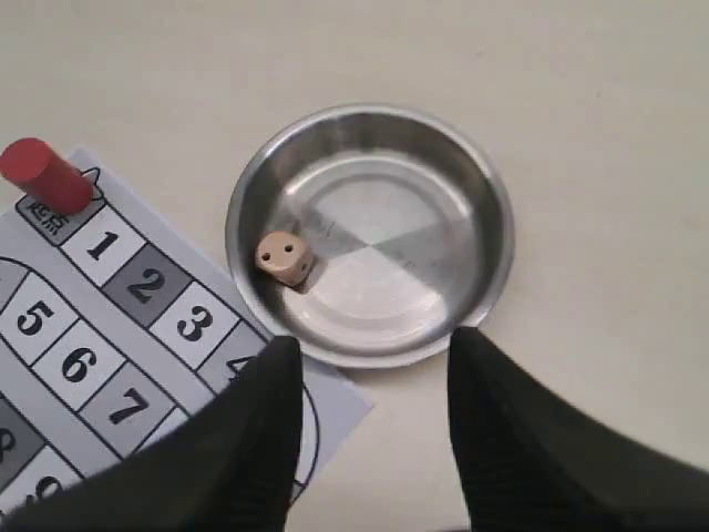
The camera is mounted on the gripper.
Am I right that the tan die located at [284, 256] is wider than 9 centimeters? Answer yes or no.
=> no
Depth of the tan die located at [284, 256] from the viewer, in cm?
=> around 35.2 centimeters
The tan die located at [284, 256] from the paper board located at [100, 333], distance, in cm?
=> around 13.4 centimeters
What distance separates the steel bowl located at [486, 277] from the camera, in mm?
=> around 345 millimeters
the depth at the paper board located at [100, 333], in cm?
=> around 36.5 centimeters
